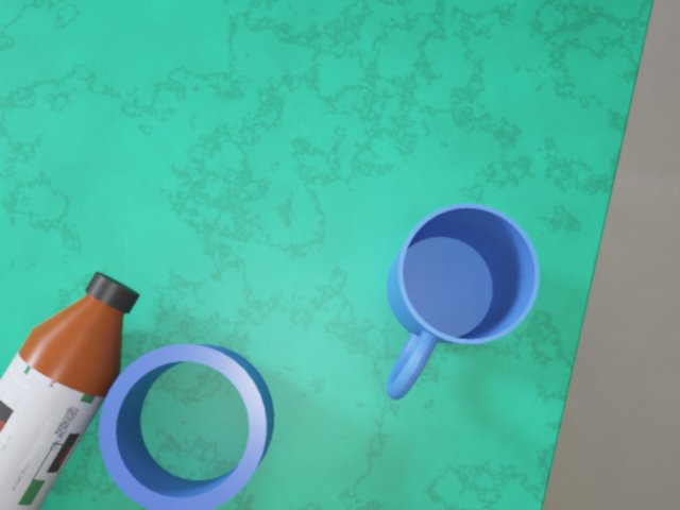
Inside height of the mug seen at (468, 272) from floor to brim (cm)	9.4
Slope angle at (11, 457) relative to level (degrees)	17
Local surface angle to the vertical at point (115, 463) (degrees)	90
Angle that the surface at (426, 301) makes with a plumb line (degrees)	90
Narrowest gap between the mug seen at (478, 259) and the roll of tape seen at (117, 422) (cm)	7.0
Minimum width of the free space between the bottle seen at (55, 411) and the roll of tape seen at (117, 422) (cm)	0.6
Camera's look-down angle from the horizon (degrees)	83
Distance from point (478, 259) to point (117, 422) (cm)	24.4
